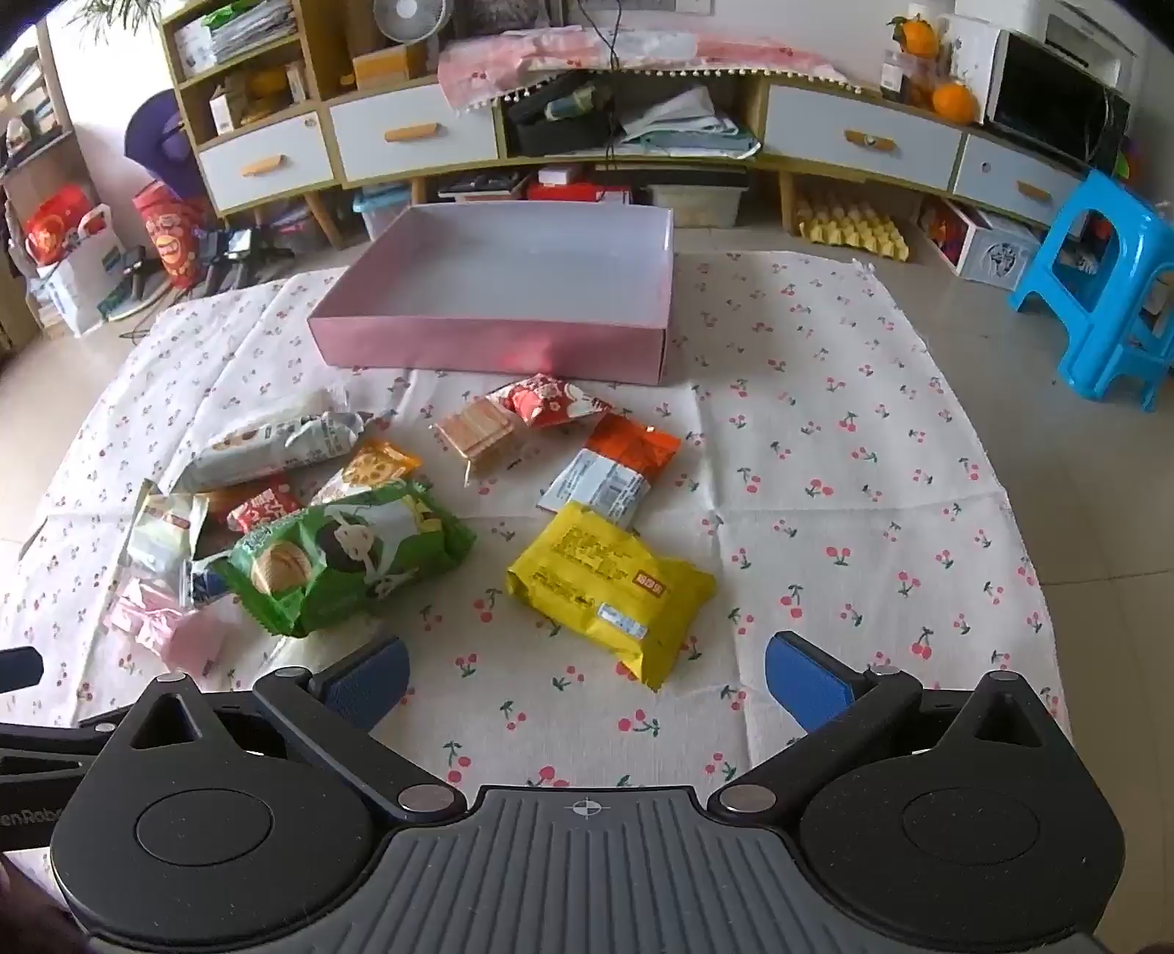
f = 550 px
To slide the cherry-print cloth at pixel (841, 501) toward the centre of the photo, which side of it should you push on, right or left?
right
Does the right half of the photo contain more or less of the cherry-print cloth at pixel (841, 501) than the left half?
more
